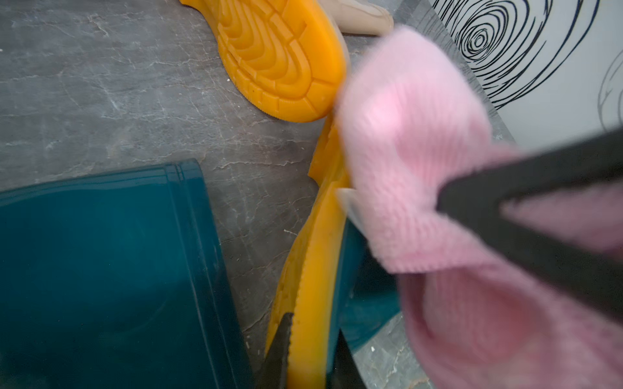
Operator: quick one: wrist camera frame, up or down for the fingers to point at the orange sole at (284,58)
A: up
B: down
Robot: A
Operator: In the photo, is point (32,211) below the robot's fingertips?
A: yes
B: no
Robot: B
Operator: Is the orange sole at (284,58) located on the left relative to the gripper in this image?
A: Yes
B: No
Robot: A
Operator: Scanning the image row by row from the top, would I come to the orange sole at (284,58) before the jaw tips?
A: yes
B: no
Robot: A
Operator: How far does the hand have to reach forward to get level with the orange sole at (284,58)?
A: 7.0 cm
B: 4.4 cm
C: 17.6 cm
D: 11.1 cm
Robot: D
